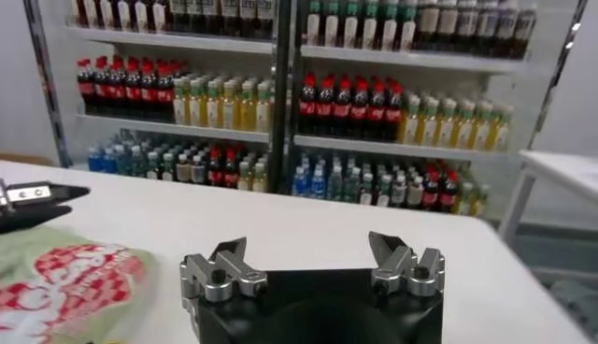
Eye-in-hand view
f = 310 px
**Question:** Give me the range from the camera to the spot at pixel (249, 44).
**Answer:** around 120.2cm

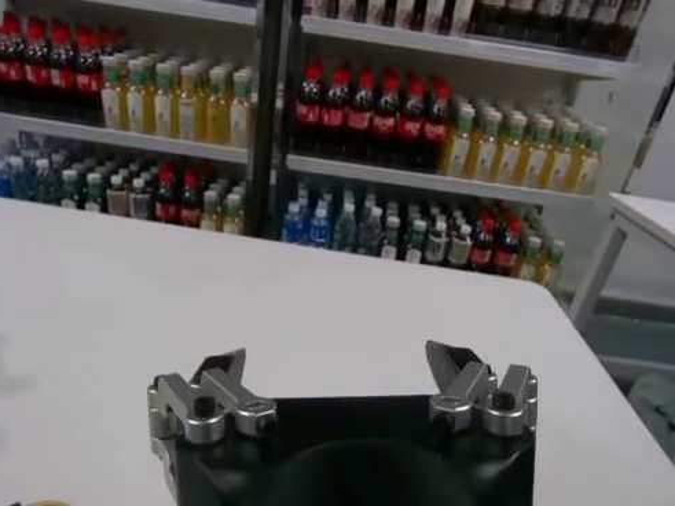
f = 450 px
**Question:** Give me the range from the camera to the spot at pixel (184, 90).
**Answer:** around 123.6cm

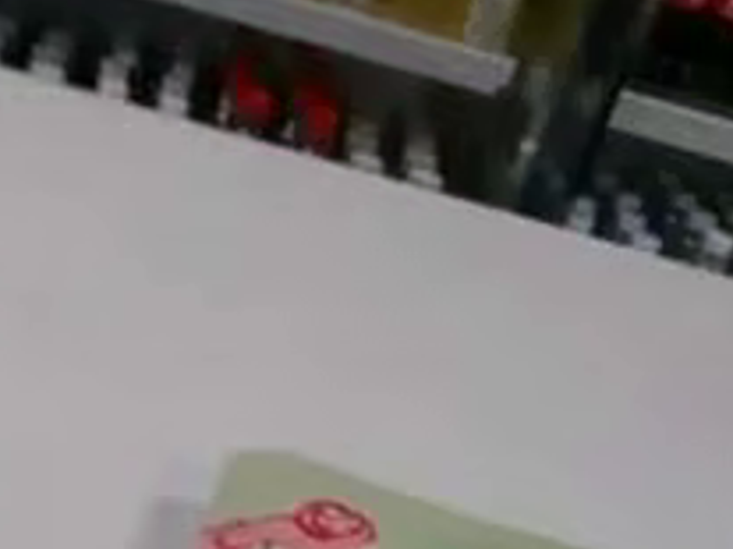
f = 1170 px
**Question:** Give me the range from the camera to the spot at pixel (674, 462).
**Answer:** around 42.1cm

